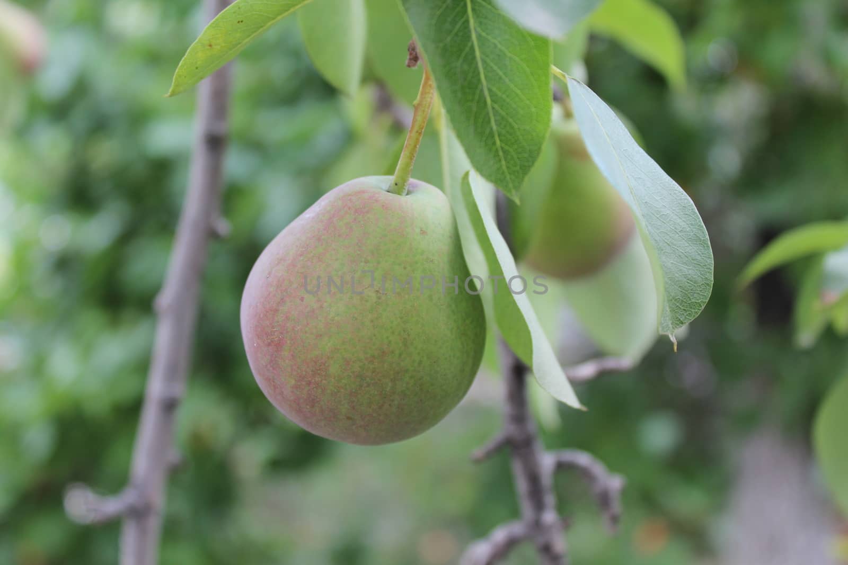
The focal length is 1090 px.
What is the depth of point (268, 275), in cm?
29.9
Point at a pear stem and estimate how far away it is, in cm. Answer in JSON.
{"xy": [414, 134], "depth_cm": 29.5}
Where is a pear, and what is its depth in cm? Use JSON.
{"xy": [365, 313], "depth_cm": 28.4}
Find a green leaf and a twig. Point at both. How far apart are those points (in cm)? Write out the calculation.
Green leaf: at (651, 212), depth ≈ 26.3 cm
Twig: at (595, 480), depth ≈ 41.6 cm
Gap in the image plane ≈ 9.3 cm
Depth gap = 41.6 − 26.3 = 15.3 cm
Distance = √(gap in the image plane² + depth gap²) = √(9.3² + 15.3²) = 17.9 cm
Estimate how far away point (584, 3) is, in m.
0.24
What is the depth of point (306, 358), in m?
0.29
